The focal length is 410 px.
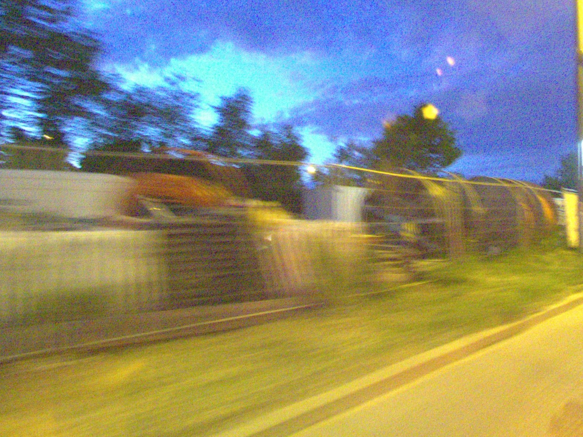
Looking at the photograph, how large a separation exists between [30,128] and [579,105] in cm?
1761

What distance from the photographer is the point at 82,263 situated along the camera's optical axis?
426cm

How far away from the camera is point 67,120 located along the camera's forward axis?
16237 millimetres

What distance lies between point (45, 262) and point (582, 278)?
8850 millimetres

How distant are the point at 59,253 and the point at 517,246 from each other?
10424 mm

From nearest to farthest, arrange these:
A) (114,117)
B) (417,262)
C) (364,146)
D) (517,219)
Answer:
(417,262) < (517,219) < (114,117) < (364,146)

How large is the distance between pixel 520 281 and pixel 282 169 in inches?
624

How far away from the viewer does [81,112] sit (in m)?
14.6

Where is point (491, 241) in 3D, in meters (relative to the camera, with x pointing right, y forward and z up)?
(5.49, 11.18, -0.61)

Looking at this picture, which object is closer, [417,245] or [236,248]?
[236,248]

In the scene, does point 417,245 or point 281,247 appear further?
point 417,245

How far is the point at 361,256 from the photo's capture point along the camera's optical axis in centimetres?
646

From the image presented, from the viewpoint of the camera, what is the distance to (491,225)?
11.2m

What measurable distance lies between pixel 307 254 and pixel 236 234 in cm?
106

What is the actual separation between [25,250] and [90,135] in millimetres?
12628

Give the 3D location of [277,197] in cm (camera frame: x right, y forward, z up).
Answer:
(-70, 2085, 102)

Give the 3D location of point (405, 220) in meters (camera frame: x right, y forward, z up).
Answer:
(2.67, 9.54, -0.04)

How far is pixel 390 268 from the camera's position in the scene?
652cm

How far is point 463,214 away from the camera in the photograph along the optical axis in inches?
371

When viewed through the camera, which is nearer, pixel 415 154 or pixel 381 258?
pixel 381 258

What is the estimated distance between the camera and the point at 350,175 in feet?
80.7

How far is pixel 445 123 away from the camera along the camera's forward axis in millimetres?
26169

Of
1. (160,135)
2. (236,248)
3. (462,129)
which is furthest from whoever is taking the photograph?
(462,129)
